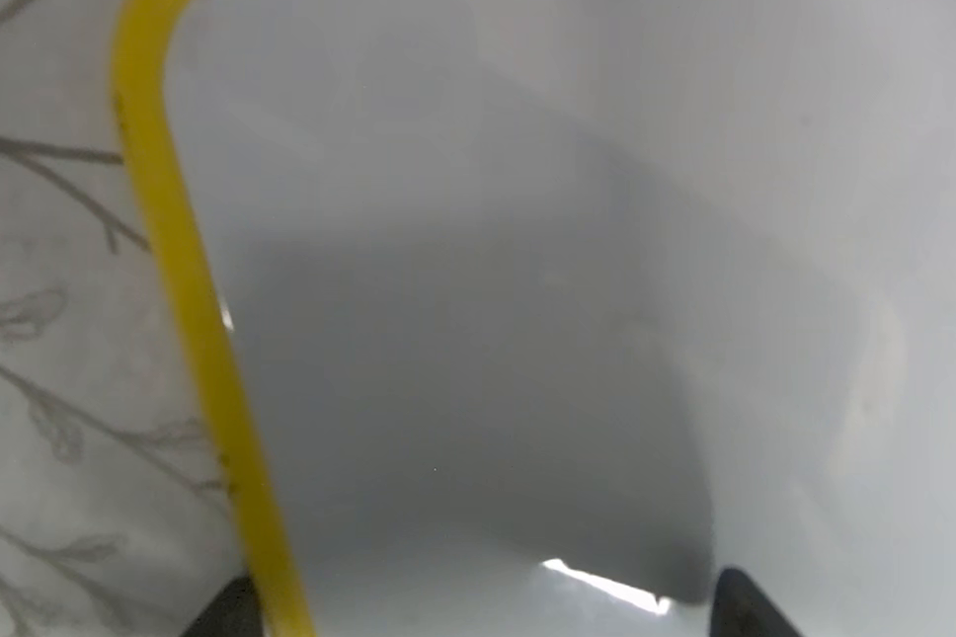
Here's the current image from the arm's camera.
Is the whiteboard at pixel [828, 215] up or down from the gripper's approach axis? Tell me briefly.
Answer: The gripper should go up.
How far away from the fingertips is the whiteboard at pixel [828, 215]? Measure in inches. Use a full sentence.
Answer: Measured at the fingertips, my distance to the whiteboard is 2.8 inches.
